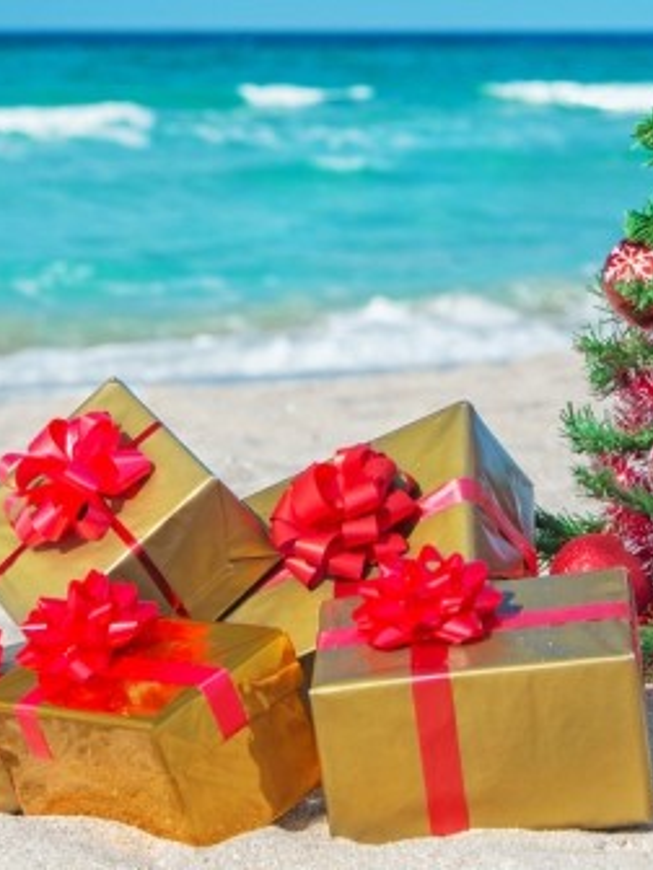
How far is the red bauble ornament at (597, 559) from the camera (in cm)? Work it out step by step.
Endpoints: (551, 559), (649, 599)
Real span ≈ 18.6 cm
Apparent span = √((649 - 551)² + (599 - 559)²) = 106 px
Focal length ≈ 1840 px
Depth = focal length × real span / apparent span = 1840 × 18.6 / 106 = 322.9 cm
